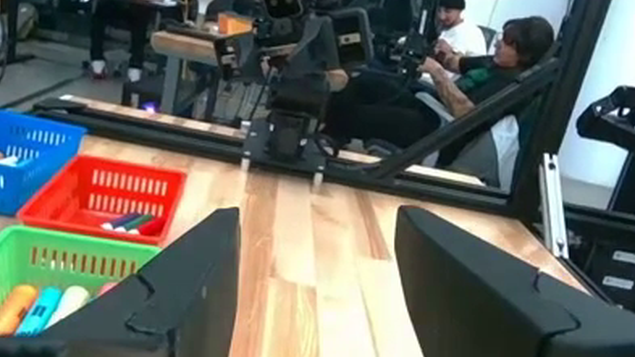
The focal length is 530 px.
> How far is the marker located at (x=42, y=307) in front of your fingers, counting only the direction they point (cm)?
19.5 cm
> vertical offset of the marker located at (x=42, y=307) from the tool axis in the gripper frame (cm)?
down by 16.9 cm
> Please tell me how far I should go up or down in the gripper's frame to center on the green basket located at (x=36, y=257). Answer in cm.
down by 15.0 cm
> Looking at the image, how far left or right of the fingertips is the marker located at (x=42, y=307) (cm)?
left by 16.7 cm
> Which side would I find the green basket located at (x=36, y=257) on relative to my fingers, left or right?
left
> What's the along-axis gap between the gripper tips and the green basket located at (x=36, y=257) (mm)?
226 mm
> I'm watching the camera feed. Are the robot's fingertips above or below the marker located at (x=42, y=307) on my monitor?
above
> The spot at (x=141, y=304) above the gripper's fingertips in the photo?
no
